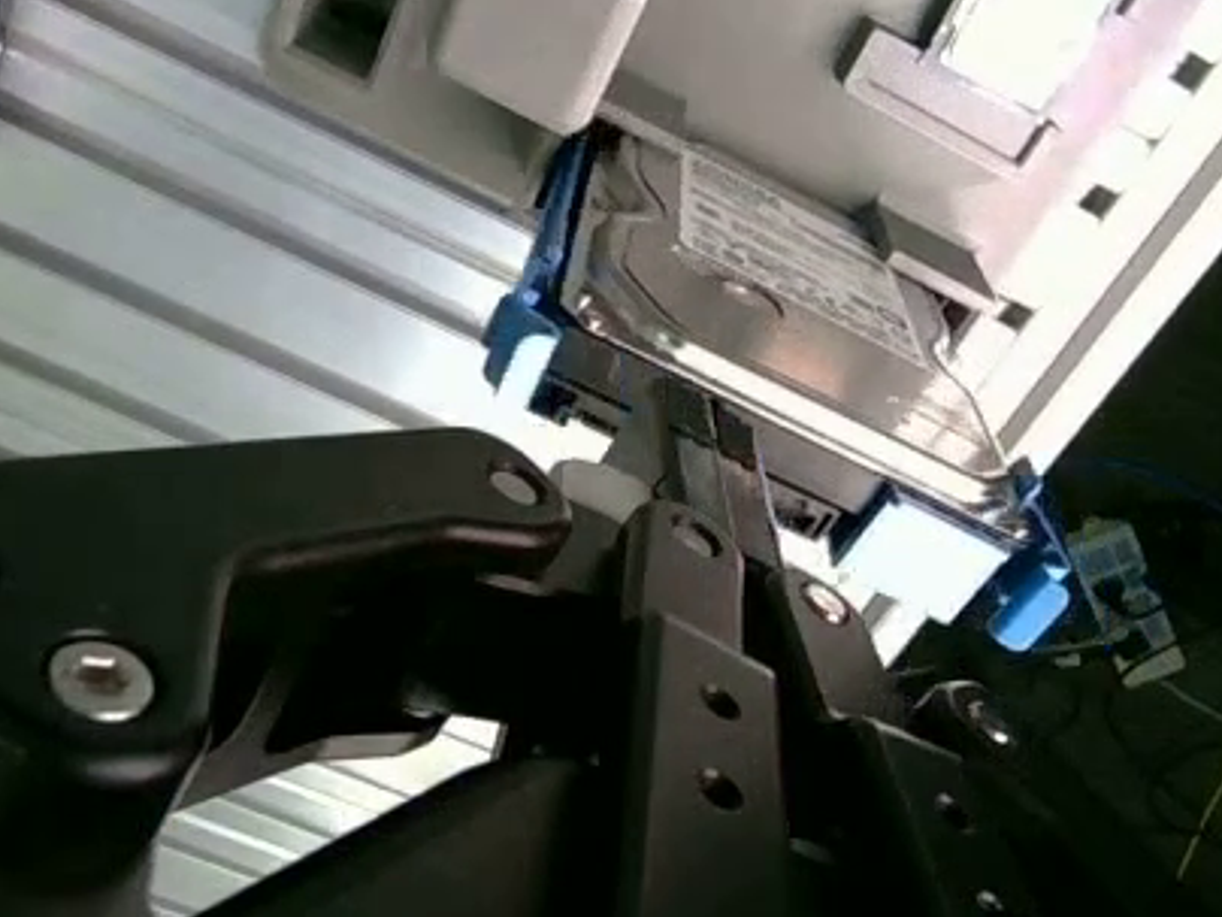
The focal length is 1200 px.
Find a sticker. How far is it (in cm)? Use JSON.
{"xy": [812, 261], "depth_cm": 28.0}
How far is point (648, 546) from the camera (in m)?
0.117
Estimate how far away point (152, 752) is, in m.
0.070
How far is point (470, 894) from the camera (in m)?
0.077
